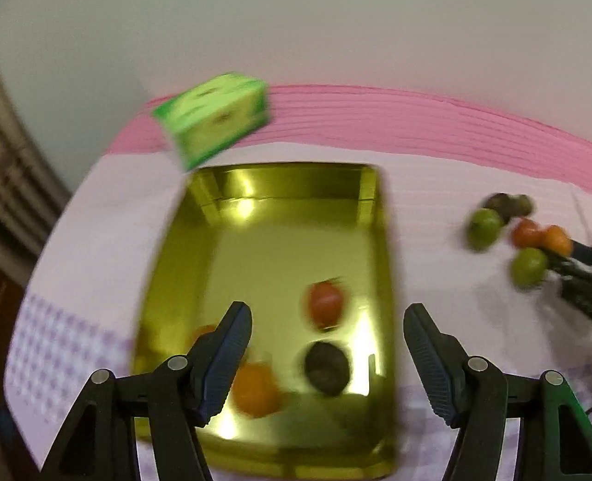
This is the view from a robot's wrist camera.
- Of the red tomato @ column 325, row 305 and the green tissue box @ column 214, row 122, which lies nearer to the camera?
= red tomato
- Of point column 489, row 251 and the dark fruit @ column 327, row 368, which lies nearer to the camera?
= dark fruit @ column 327, row 368
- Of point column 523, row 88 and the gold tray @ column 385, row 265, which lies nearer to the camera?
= gold tray @ column 385, row 265
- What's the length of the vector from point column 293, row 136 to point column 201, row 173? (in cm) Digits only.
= 13.7
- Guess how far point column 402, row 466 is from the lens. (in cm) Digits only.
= 14.1
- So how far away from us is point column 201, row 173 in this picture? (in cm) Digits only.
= 25.0
